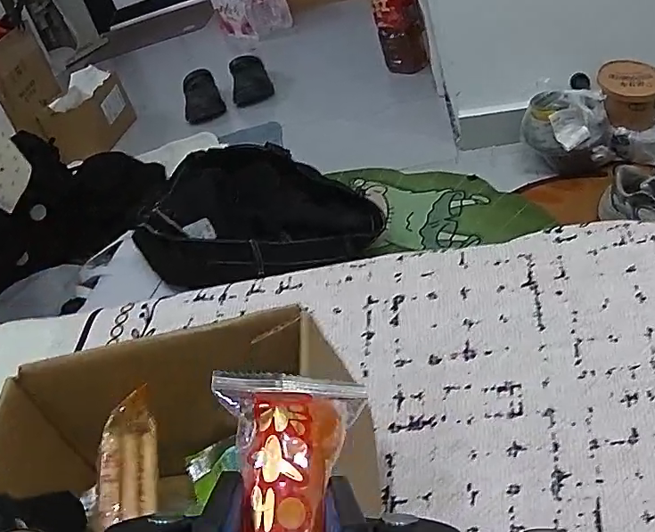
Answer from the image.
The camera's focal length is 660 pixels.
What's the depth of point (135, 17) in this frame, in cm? about 291.9 centimeters
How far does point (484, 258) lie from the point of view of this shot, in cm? about 39.3 centimeters
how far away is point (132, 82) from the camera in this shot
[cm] about 226.5 centimeters
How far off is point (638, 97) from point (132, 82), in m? about 1.759 meters
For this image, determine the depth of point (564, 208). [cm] about 111.8 centimeters
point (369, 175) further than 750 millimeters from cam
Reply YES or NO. YES
